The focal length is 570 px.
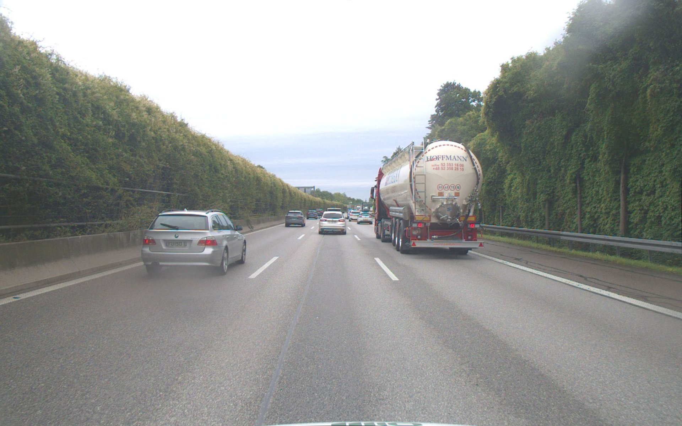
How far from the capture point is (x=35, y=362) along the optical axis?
5.74 meters

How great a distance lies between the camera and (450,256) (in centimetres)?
1951

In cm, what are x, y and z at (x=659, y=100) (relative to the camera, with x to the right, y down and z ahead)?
(868, -287, 1589)

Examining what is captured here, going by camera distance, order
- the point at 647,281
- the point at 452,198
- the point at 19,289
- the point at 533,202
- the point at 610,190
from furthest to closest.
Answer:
the point at 533,202 → the point at 610,190 → the point at 452,198 → the point at 647,281 → the point at 19,289

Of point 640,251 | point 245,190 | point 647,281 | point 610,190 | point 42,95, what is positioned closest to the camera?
point 42,95

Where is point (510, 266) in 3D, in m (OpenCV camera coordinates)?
(4.71, 1.55, 16.46)

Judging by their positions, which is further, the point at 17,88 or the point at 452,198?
the point at 452,198

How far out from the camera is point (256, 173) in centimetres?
4571

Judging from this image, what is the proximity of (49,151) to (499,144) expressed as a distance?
25.2 m

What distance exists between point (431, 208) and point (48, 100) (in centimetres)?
1076

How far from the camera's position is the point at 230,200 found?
1361 inches

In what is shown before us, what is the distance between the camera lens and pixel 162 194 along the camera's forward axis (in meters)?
21.9

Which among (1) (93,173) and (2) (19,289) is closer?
(2) (19,289)

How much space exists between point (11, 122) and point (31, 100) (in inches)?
29.6

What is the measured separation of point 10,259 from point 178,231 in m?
2.99

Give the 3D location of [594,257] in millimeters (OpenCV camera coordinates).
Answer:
(8522, 1577, 19715)

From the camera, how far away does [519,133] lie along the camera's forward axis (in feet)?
104

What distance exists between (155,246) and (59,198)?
3616 millimetres

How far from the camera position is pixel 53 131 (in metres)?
12.6

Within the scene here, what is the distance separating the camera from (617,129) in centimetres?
2158

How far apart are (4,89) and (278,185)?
5258 centimetres

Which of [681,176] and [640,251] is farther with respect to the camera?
[640,251]

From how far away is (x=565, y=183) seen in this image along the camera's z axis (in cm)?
2840
